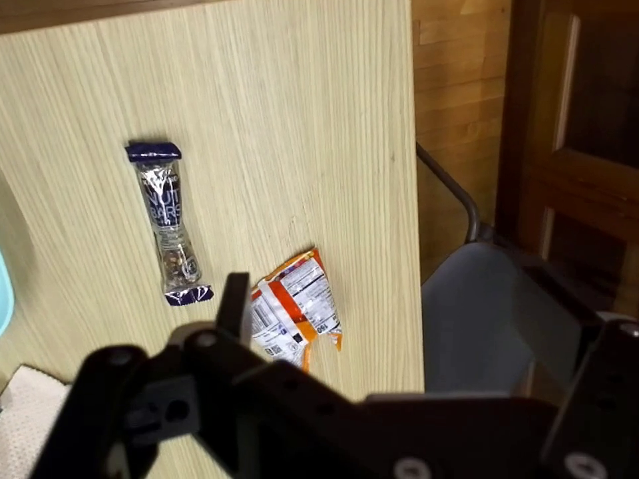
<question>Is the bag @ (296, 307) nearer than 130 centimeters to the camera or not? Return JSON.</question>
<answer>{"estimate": true}</answer>
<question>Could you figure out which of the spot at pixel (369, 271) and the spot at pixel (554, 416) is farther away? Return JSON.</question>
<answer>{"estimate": "spot at pixel (369, 271)"}</answer>
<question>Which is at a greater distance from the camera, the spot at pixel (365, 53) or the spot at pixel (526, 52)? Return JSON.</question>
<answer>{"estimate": "spot at pixel (526, 52)"}</answer>
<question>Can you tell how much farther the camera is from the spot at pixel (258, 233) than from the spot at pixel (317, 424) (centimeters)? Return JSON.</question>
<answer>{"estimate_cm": 41.7}</answer>
